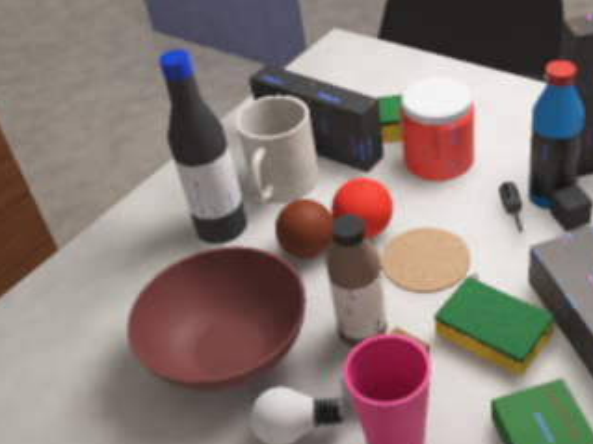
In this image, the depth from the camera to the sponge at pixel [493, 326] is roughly 78 cm.
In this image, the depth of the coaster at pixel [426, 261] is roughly 89 cm.
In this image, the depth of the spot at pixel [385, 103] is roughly 107 cm.
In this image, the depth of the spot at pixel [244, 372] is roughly 75 cm.
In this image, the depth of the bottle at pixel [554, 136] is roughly 86 cm.
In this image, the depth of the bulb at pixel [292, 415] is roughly 73 cm.
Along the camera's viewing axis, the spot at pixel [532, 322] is 78 cm out.
